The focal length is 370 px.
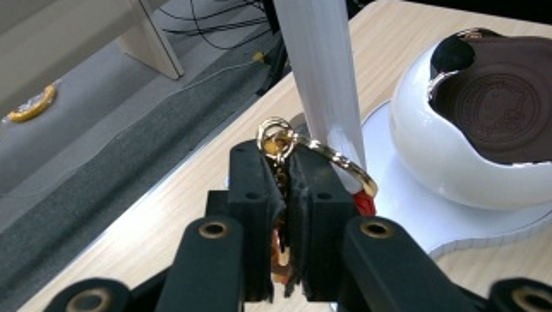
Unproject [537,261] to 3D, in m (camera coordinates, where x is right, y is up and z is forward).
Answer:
(0.181, -0.073, 0.275)

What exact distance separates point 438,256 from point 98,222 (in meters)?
1.24

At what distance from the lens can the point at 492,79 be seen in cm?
27.0

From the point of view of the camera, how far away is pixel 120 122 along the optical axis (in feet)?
5.25

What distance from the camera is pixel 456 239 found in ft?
0.93

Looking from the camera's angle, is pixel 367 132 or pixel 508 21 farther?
pixel 508 21

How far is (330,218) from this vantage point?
0.261 ft

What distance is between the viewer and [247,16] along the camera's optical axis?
1893 mm

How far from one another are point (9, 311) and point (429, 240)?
133.4 cm

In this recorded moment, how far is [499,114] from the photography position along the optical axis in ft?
0.88

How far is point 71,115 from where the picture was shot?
1.74 metres

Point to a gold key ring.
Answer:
(314, 146)

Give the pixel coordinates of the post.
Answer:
(314,59)

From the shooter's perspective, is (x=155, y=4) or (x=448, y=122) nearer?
(x=448, y=122)

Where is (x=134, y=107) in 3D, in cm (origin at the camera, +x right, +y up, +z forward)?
(-64.9, 22.4, 164.9)

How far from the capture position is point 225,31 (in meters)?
1.86

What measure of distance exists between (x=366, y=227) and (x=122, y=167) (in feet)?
4.86

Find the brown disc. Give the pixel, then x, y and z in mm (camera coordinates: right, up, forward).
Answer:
(525, 96), at (167, 40, 263)

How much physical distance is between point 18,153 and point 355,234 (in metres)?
1.98

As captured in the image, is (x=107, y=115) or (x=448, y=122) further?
(x=107, y=115)
